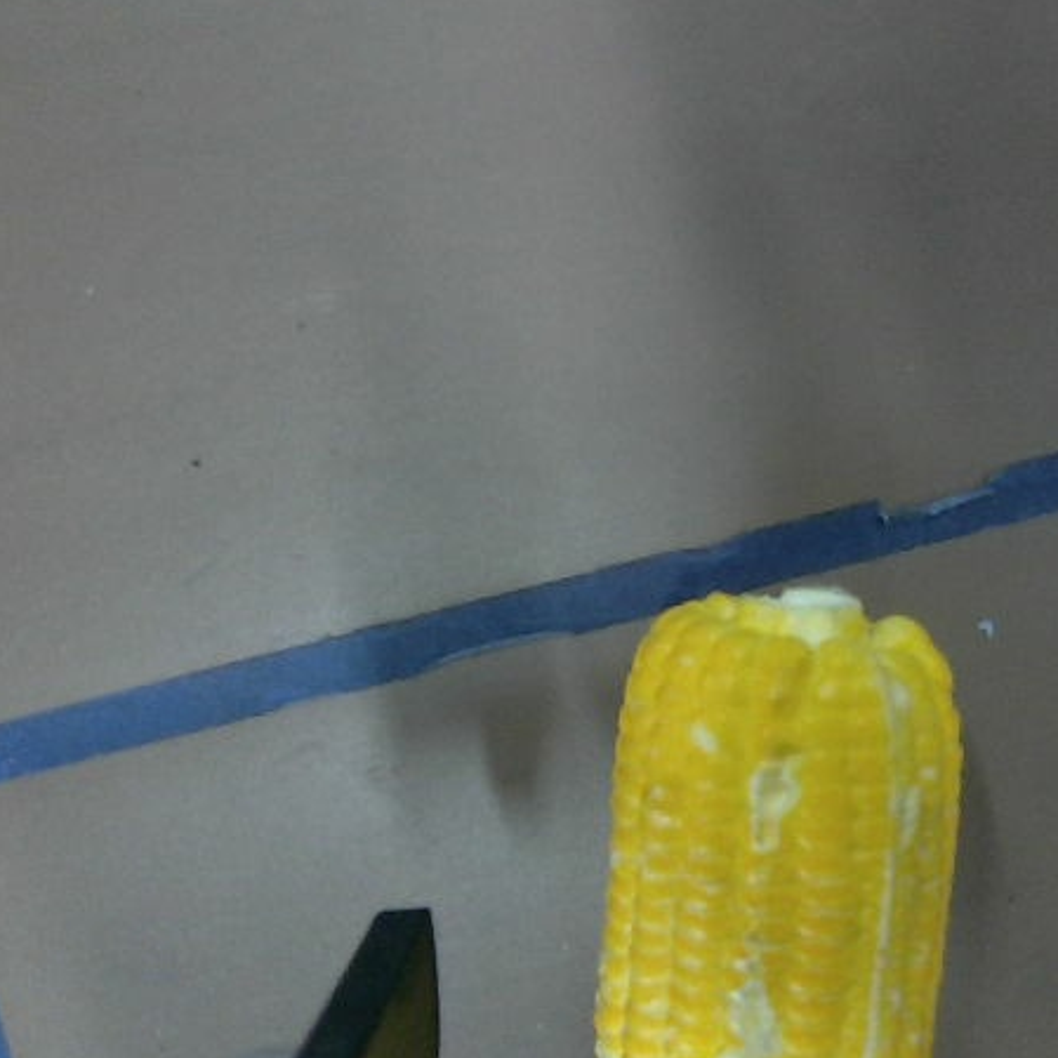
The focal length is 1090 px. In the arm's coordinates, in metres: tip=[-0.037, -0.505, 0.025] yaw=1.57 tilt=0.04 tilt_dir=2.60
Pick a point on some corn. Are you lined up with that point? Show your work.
Corn: at (788, 741)
Going straight down, the gripper lands at: (760, 930)
Error right in the image ≈ 0.003 m
Error up in the image ≈ 0.032 m
Image right, in the arm's axes = (cos(yaw), sin(yaw)) = (cos(1.57), sin(1.57)) = (0.001, 1.000)
Image up, in the arm's axes = (-sin(yaw), cos(yaw)) = (-1.000, 0.001)
Move = error right × image right + error up × image up = 0.003 × (0.001, 1.000) + 0.032 × (-1.000, 0.001) = (-0.032, 0.003) m
Goal = tip + move = (-0.037, -0.505) + (-0.032, 0.003) = (-0.069, -0.502) m
Distance to move = √((-0.032)² + 0.003²) = 0.032 m
Lined up (within 0.02 m)? 0.032 ≥ 0.02, so no
